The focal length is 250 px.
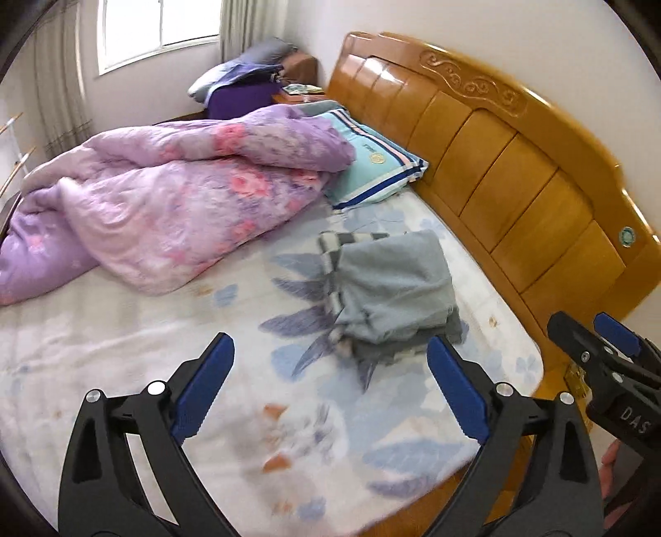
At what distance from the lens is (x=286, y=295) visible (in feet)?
1.965

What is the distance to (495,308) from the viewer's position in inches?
27.47

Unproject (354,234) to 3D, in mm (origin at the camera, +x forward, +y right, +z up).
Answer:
(575, 50, 72)

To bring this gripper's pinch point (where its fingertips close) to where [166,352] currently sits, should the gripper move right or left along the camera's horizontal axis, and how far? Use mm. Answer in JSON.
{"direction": "left", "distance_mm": 373}

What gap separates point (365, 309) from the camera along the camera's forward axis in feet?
1.648

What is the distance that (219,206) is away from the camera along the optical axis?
0.597 meters

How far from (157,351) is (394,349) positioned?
53.6 centimetres

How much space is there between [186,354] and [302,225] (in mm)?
479

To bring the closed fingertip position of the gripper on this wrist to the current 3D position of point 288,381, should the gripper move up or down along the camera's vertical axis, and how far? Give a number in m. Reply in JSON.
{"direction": "down", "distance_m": 0.200}

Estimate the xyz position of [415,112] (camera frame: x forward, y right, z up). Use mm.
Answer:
(941, 373, 688)

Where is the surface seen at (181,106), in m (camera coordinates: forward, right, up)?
(2.215, -1.831, 1.948)

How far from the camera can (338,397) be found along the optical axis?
1.533 feet

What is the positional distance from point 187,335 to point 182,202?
0.348 metres

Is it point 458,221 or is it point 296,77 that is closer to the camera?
point 458,221

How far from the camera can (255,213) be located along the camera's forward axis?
0.645 m

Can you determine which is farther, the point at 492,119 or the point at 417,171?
the point at 417,171

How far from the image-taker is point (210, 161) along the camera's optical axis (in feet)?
2.095

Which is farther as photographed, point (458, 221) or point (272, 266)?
point (458, 221)

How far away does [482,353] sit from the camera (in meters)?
0.595

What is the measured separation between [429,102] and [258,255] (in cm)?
93.8

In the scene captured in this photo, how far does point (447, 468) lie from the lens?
1.267ft

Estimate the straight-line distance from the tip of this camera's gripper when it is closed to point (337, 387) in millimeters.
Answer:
411

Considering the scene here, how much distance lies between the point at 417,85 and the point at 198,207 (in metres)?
1.036

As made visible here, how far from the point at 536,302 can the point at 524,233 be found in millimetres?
238

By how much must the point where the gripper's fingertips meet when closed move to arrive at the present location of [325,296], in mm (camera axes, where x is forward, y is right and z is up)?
(484, -16, -39)

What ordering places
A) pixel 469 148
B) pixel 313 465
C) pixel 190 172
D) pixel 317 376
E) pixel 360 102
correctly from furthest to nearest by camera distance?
1. pixel 360 102
2. pixel 469 148
3. pixel 190 172
4. pixel 317 376
5. pixel 313 465

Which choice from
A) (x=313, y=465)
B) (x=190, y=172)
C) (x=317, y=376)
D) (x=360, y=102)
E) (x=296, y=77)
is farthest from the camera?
(x=296, y=77)
